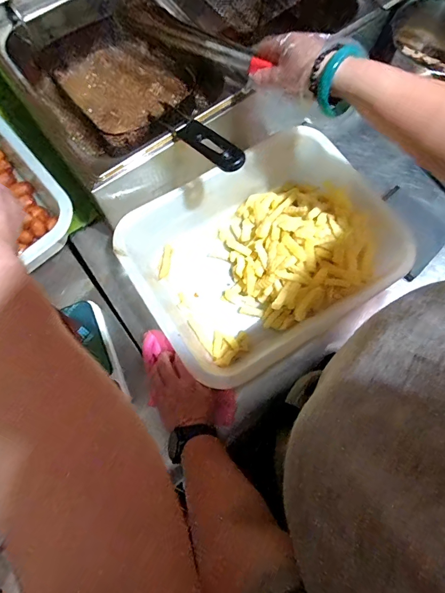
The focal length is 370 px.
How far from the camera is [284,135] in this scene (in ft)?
1.90

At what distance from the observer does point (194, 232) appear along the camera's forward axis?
2.068 ft

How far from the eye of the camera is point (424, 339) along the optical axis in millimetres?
240

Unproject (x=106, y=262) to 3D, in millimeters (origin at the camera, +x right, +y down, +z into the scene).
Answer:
(-196, -57, 624)

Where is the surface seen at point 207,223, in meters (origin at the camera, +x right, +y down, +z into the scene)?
(-0.026, -0.127, 0.636)

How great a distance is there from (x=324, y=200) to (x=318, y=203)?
2.1cm

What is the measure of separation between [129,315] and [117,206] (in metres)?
0.17

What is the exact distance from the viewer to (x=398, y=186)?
2.159 feet

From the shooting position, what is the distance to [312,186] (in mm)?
626

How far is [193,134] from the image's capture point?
0.48m

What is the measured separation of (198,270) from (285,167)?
0.737 ft

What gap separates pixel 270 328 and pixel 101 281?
289 mm

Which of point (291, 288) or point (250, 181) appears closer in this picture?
point (291, 288)

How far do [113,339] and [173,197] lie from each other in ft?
0.78

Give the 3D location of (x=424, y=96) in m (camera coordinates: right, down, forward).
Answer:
(0.204, -0.202, 0.371)

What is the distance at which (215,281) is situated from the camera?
0.61 meters

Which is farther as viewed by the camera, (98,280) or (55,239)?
(98,280)

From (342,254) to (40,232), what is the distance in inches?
19.18

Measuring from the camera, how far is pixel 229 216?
2.106ft

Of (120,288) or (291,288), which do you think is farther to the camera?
(120,288)

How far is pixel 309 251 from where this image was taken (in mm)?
559
